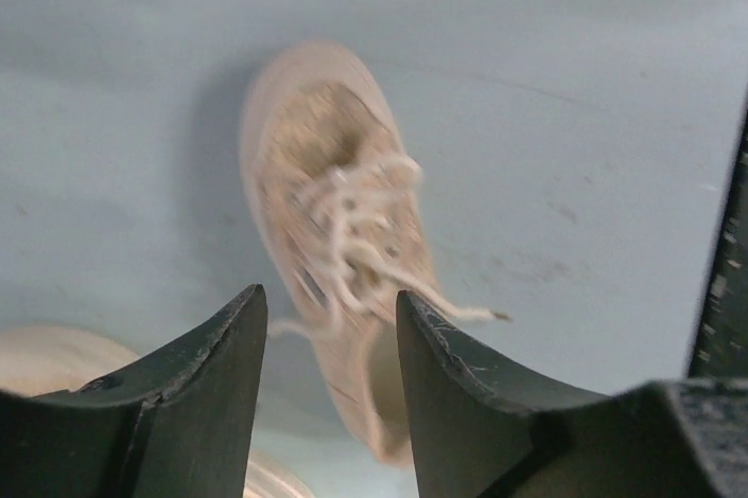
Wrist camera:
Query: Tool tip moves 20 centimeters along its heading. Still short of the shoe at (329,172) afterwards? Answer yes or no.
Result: No
